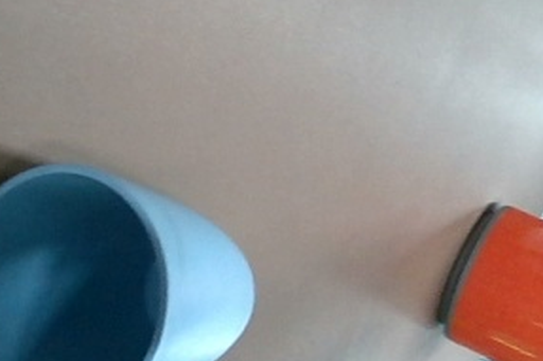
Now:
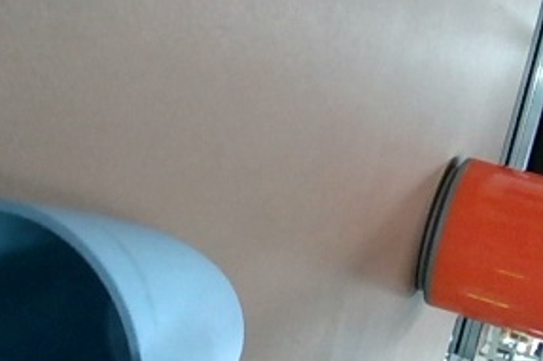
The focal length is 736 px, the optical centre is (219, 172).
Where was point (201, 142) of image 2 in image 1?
[245, 149]
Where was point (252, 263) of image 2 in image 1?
[277, 261]
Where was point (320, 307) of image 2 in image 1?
[337, 316]
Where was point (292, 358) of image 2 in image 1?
[303, 356]
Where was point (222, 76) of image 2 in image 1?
[270, 97]
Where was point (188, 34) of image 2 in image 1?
[245, 59]
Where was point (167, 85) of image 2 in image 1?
[222, 98]
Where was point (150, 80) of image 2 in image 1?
[209, 92]
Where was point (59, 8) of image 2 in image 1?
[145, 28]
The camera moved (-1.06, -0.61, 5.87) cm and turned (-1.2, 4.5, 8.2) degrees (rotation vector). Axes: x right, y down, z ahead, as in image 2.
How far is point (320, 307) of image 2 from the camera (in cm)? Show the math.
Match in image 1: (337, 316)
Lens distortion: small
With the camera's turn undone = (337, 316) rotated by (1.2, -4.5, -8.2) degrees = (296, 285)
Disparity in x = 296 - 320 = -24 px
Pixels from centre = 296 - 219 = 77 px
Depth = (focal length × move right - pixels from centre × move ahead) / disparity = (736 × (-1.06) - 77 × 5.87) / (-24) = (-780.16 - 451.99) / (-24) = -1232.15 / (-24) = 51.3 cm
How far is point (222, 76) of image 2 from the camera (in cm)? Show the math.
Match in image 1: (270, 97)
Lens distortion: small
With the camera's turn undone = (270, 97) rotated by (1.2, -4.5, -8.2) degrees = (200, 79)
Disparity in x = 200 - 222 = -22 px
Pixels from centre = 200 - 219 = -19 px
Depth = (focal length × move right - pixels from centre × move ahead) / disparity = (736 × (-1.06) - (-19) × 5.87) / (-22) = (-780.16 - (-111.53)) / (-22) = -668.63 / (-22) = 30.4 cm
